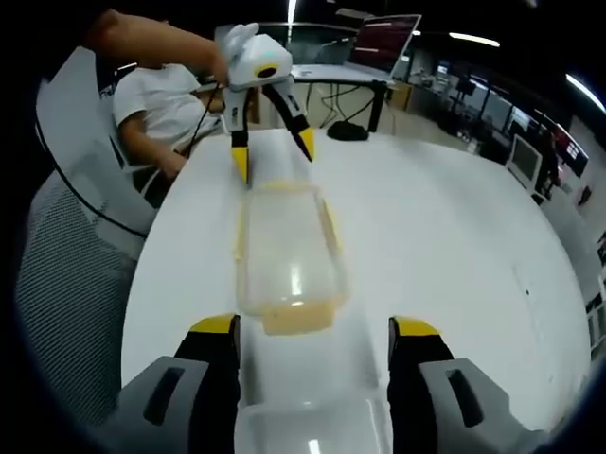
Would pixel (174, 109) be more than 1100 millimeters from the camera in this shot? No.
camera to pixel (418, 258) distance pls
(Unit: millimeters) 217 millimeters.
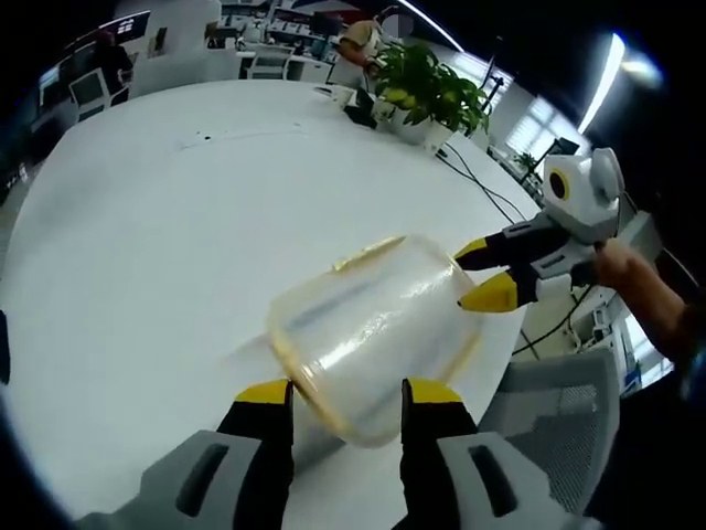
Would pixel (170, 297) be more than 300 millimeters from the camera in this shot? No.
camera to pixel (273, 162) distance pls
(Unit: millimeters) 321 millimeters.
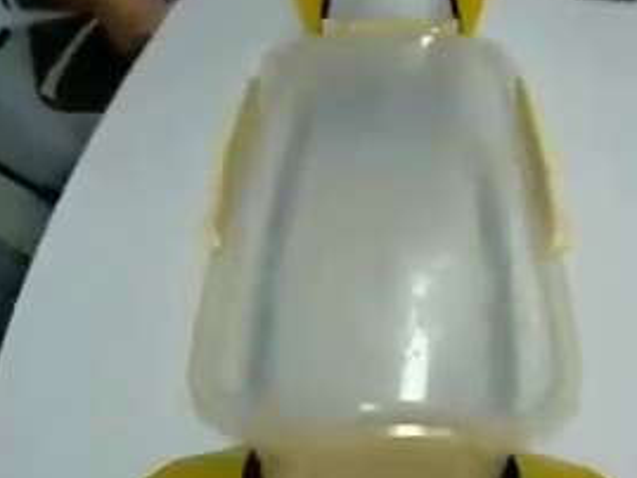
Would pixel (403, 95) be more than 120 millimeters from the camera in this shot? Yes.
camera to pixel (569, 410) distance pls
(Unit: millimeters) 174 millimeters.
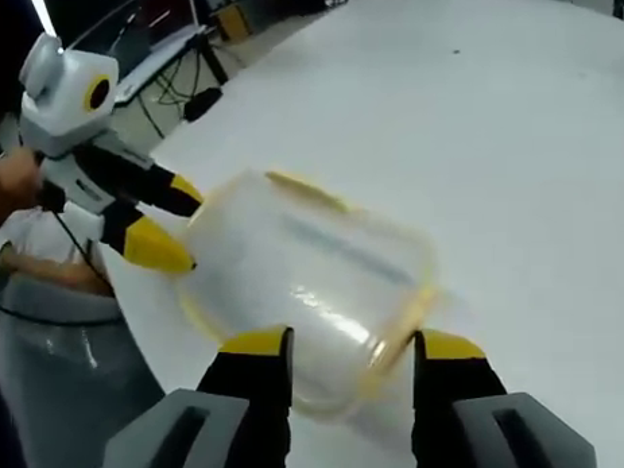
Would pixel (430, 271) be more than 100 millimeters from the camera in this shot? Yes.
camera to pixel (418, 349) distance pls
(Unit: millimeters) 92 millimeters.
